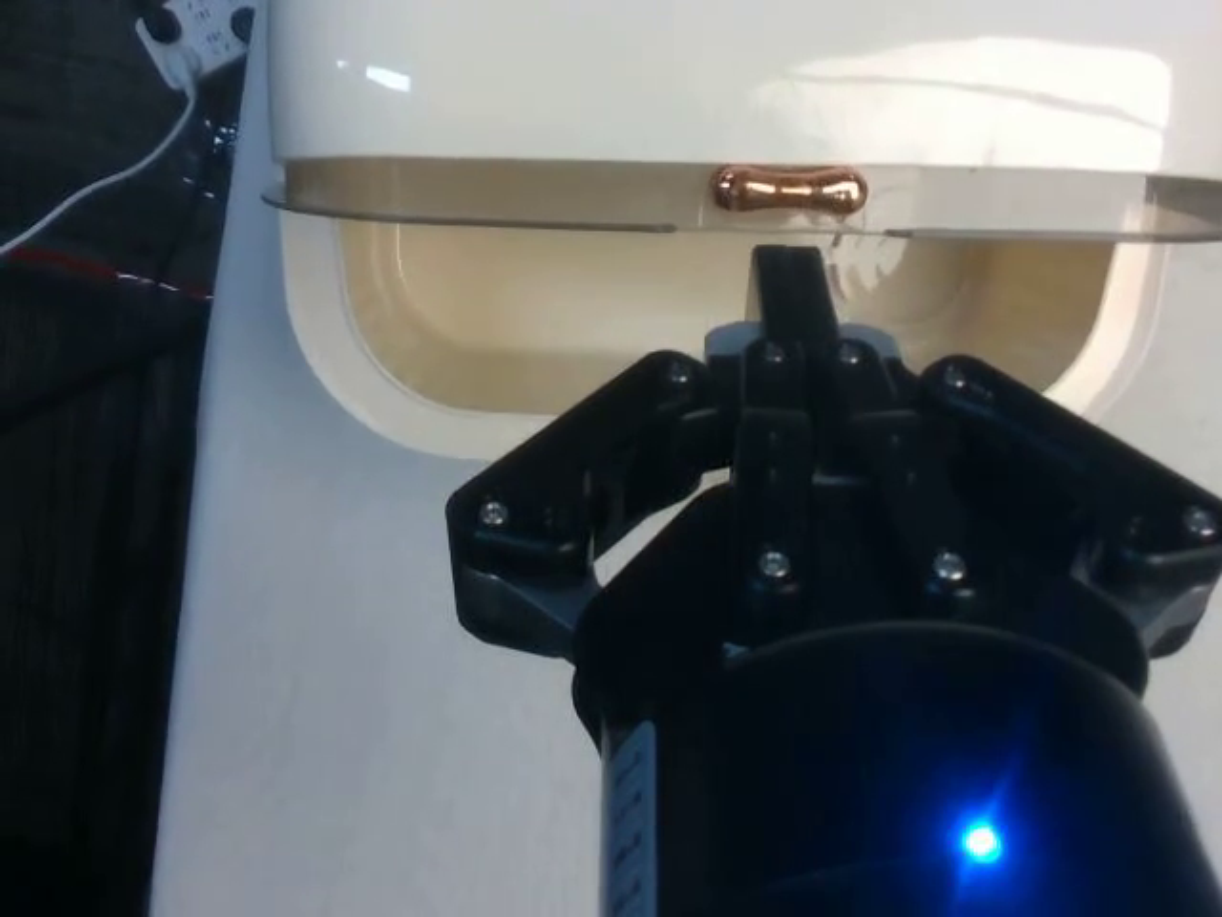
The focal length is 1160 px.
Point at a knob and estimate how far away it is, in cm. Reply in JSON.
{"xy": [791, 190], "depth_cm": 33.1}
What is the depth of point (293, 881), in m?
0.695
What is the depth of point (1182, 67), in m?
0.337
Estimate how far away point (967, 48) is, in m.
0.325
